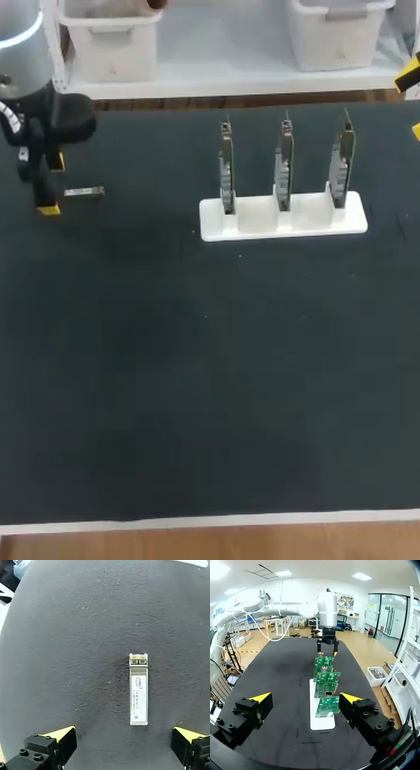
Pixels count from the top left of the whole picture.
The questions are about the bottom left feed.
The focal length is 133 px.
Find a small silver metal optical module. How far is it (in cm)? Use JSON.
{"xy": [138, 689], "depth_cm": 10.0}
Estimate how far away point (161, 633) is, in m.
0.108
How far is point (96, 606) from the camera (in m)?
0.114
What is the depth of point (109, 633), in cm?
11.1
